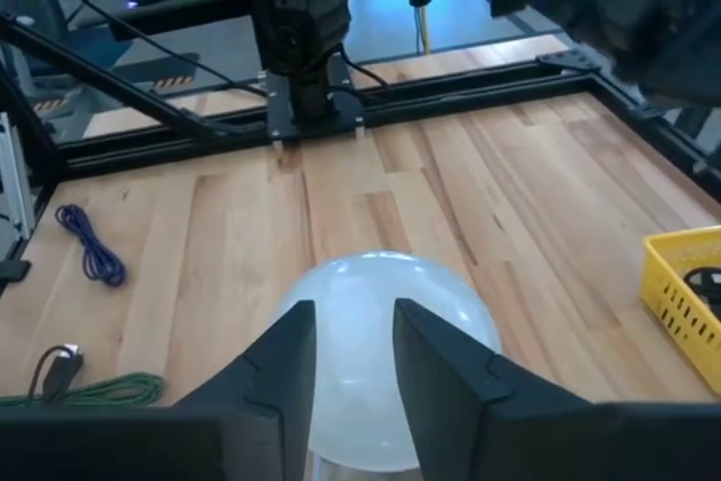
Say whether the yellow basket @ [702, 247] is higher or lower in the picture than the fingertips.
In the picture, the yellow basket @ [702, 247] appears higher than the fingertips.
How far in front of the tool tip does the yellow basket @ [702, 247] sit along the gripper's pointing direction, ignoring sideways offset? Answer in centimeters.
About 21cm along the axis.
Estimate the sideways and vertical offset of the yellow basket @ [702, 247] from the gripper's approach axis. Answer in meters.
Move the gripper 0.28m to the right and 0.06m down.
